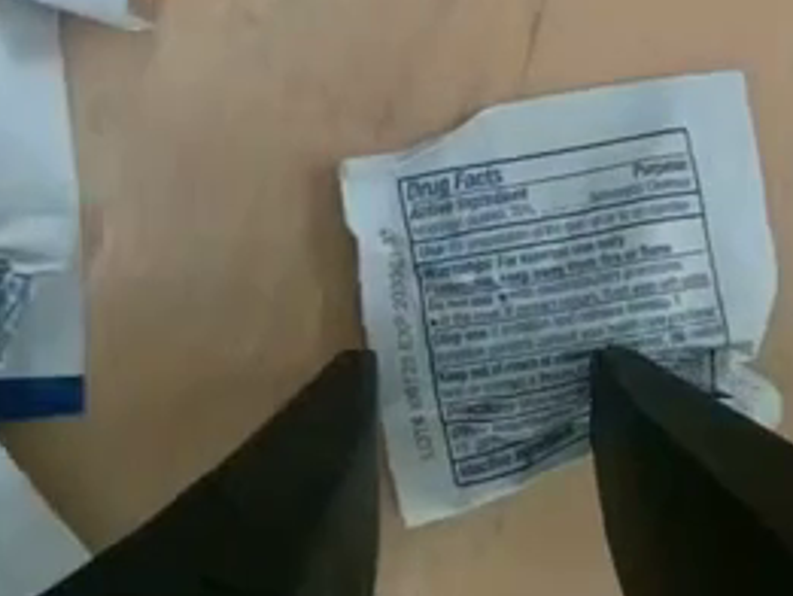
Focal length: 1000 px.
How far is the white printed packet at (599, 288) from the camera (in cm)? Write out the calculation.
True size ≈ 5.0 cm
Edges: (369, 332), (772, 256)
Size in the image = √((772 − 369)² + (332 − 256)²) = 410 px
Depth = focal length × true size / size in the image = 1000 × 5.0 / 410 = 12.2 cm
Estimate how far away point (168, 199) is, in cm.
11.6
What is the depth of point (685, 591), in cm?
8.6
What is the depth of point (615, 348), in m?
0.113
